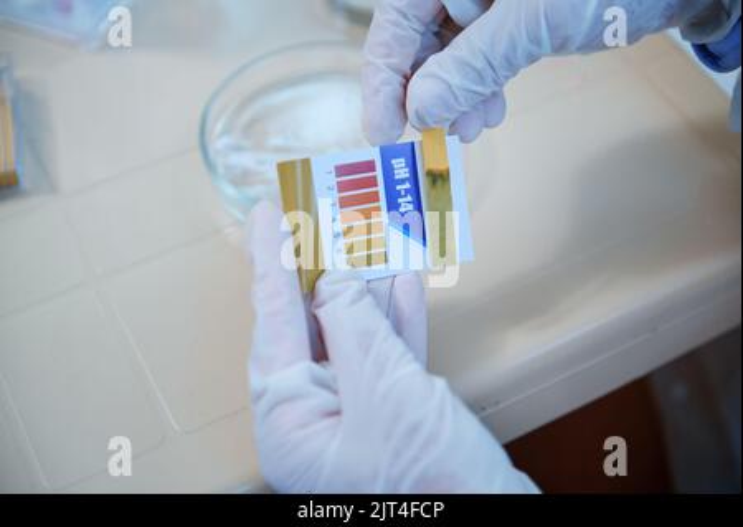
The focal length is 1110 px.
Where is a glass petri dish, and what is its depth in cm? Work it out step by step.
Location: (281, 118)
Opposite edges: (212, 175), (360, 50)
Size in pixels = √((360 - 212)² + (175 - 50)²) = 194 px
Real size ≈ 9.8 cm
Distance = focal length × real size / size in pixels = 1110 × 9.8 / 194 = 56.1 cm
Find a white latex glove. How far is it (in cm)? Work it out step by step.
Location: (355, 390)
Opposite edges: (250, 235), (454, 489)
Size in pixels = √((454 - 250)² + (489 - 235)²) = 326 px
Real size ≈ 12.6 cm
Distance = focal length × real size / size in pixels = 1110 × 12.6 / 326 = 42.9 cm
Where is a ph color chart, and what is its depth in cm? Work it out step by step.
Location: (383, 207)
Opposite edges: (283, 205), (466, 208)
Size in pixels = √((466 - 283)² + (208 - 205)²) = 183 px
Real size ≈ 7.3 cm
Distance = focal length × real size / size in pixels = 1110 × 7.3 / 183 = 44.3 cm
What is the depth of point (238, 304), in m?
0.496
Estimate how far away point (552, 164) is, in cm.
52.9
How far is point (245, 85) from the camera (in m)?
0.562
